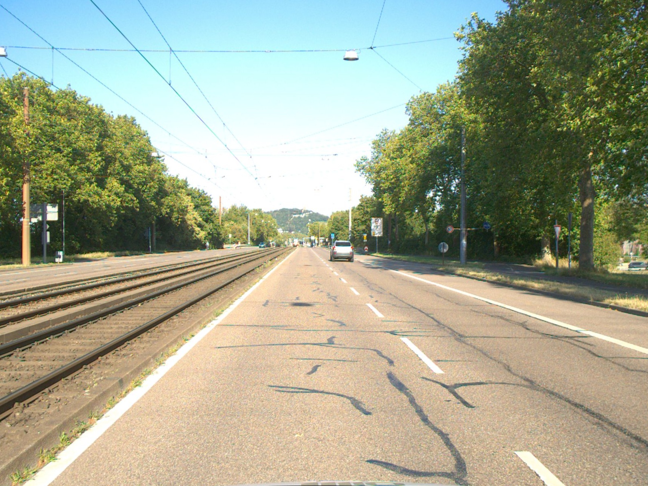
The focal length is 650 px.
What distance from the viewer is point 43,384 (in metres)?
7.12

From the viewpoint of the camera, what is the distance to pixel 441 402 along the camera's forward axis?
21.2ft

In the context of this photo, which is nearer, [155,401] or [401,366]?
[155,401]

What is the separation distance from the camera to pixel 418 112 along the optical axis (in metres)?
71.5

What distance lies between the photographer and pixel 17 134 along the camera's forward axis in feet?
133

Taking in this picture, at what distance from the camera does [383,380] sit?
290 inches

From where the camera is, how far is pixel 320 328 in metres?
11.7

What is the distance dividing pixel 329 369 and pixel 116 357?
3.32 m

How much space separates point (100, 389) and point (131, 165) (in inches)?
2883

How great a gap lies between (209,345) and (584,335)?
6.38 metres

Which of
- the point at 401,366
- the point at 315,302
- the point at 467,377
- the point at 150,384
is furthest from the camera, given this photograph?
the point at 315,302

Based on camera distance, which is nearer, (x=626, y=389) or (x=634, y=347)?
(x=626, y=389)

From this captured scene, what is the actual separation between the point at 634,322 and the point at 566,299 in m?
5.39

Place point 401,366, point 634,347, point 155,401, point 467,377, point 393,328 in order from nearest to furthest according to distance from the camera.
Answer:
point 155,401 < point 467,377 < point 401,366 < point 634,347 < point 393,328

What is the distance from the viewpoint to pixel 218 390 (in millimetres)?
6717

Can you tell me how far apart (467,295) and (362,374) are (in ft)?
41.5

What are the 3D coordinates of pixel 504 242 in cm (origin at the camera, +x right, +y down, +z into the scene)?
(1733, -3, 6278)

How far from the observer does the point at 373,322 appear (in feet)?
41.5

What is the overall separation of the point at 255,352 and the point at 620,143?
13979 millimetres

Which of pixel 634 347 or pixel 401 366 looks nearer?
pixel 401 366

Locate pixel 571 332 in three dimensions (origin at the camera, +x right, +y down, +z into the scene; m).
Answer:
(4.41, 1.52, 11.70)

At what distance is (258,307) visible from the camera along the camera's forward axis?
49.7ft

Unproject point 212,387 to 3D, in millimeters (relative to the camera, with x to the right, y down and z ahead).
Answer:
(-1179, 1445, 6871)
